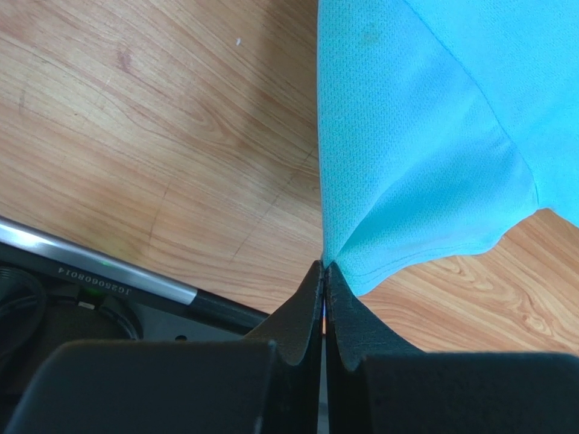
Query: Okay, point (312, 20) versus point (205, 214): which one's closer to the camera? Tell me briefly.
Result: Between point (312, 20) and point (205, 214), the one that comes first in depth is point (312, 20).
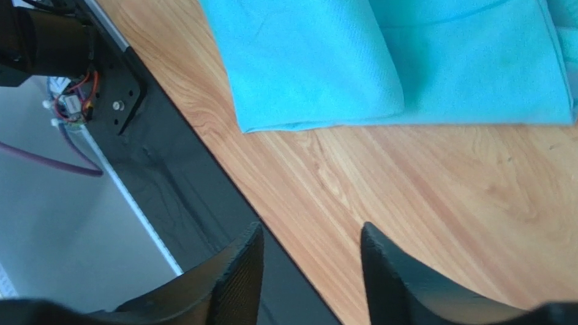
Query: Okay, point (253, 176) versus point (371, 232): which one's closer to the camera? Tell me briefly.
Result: Between point (253, 176) and point (371, 232), the one that comes first in depth is point (371, 232).
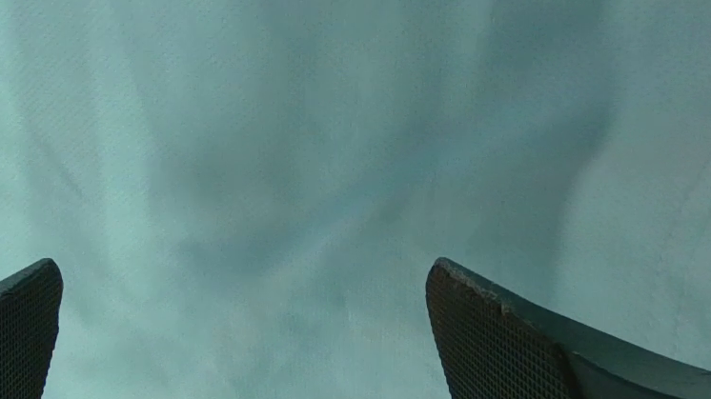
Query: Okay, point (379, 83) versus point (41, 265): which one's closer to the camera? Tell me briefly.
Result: Between point (379, 83) and point (41, 265), the one that comes first in depth is point (41, 265).
